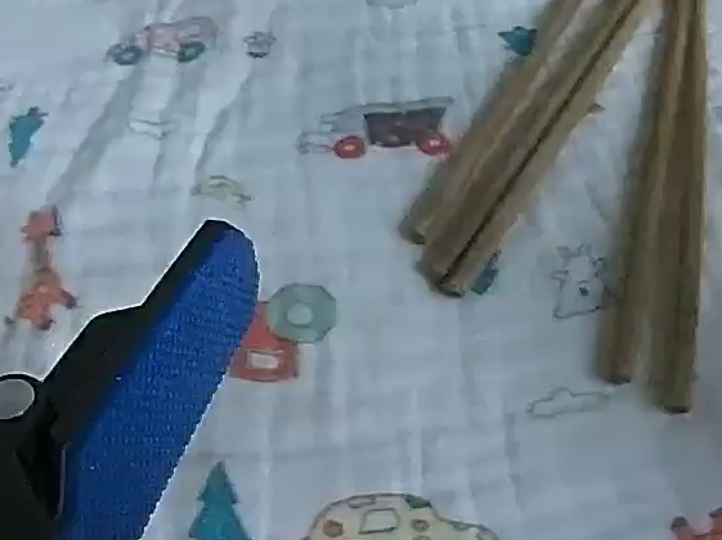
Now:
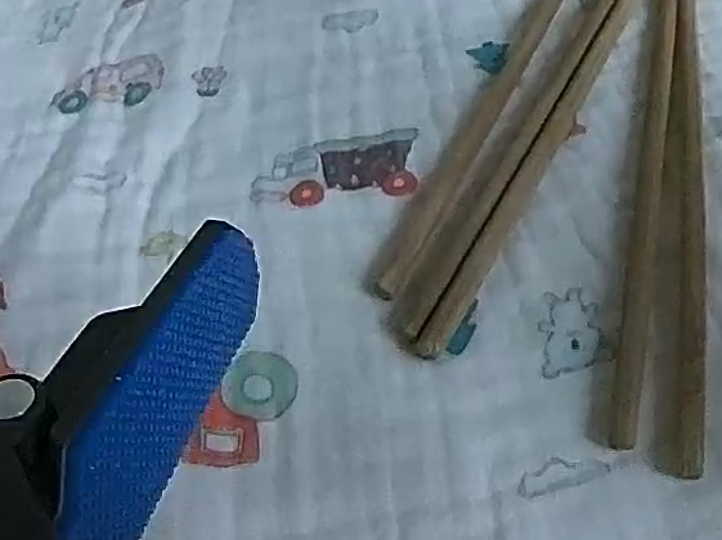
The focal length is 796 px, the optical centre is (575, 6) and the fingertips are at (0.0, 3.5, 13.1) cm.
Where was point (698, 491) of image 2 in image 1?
[685, 425]
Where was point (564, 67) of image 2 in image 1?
[585, 53]
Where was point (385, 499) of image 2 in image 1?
[410, 416]
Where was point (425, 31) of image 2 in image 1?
[461, 14]
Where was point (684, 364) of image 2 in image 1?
[679, 317]
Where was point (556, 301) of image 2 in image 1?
[569, 254]
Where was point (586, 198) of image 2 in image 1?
[600, 168]
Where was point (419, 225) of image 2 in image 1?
[450, 182]
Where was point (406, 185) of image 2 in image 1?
[440, 146]
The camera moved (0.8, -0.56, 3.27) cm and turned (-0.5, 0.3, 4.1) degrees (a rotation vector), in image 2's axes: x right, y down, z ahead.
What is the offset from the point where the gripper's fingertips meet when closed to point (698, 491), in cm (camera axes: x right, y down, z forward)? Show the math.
In image 1: (685, 425)
Lens distortion: too large to triangulate
Depth by eye ≈ 16.4 cm
Right of the camera ≈ 2.9 cm
Down from the camera ≈ 11.7 cm
From the fingertips = (right, down, depth) - fingertips = (2.9, 11.7, 16.4) - (0.0, 3.5, 13.1) = (2.9, 8.2, 3.3) cm
Between the fingers? no
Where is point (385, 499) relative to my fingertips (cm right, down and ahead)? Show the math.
In image 1: (410, 416)
Lens distortion: too large to triangulate
Depth by eye ≈ 16.0 cm
Right of the camera ≈ -4.6 cm
Down from the camera ≈ 11.9 cm
From the fingertips = (right, down, depth) - fingertips = (-4.6, 11.9, 16.0) - (0.0, 3.5, 13.1) = (-4.6, 8.4, 2.9) cm
Between the fingers? no
